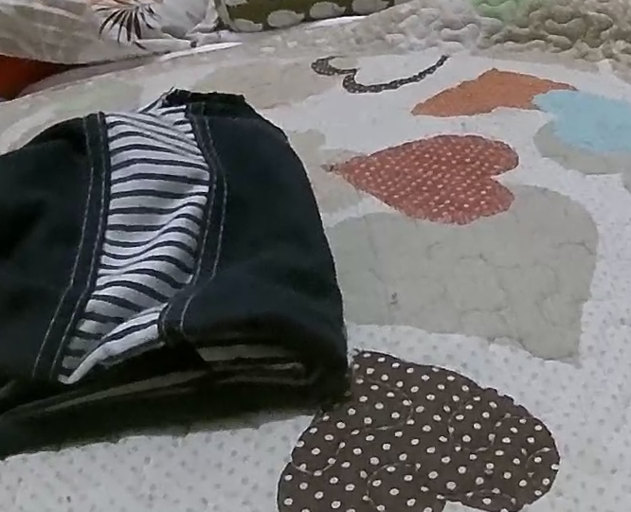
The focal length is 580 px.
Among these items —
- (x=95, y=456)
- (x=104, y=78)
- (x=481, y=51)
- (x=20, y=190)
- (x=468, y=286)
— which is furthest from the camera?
(x=104, y=78)

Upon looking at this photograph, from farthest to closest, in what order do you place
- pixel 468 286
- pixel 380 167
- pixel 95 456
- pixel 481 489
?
1. pixel 380 167
2. pixel 468 286
3. pixel 95 456
4. pixel 481 489

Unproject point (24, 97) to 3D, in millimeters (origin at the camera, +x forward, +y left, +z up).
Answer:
(652, 354, 222)

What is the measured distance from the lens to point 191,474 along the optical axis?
0.152 metres

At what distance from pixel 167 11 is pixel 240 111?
55.4 cm

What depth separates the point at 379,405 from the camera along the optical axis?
0.164 m

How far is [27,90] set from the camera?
72.5cm

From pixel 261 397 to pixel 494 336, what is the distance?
0.260 ft

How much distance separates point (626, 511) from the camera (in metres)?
0.125

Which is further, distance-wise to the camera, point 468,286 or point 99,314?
point 468,286

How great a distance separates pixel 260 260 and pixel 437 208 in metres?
0.104

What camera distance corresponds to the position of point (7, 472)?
16.1 cm

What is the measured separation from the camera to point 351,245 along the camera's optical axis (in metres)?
0.240

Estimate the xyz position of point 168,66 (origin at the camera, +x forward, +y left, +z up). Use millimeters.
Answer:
(588, 152, 210)

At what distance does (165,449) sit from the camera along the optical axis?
0.161 meters

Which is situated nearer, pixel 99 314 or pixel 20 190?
pixel 99 314

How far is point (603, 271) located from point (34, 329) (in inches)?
8.05

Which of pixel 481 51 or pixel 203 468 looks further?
pixel 481 51

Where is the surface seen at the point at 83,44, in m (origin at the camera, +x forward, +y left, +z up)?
(0.676, 0.287, 0.290)

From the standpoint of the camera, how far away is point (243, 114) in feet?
0.847

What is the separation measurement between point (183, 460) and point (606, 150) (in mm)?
270

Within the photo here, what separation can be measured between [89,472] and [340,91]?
340 mm

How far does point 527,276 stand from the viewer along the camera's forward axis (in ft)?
0.694
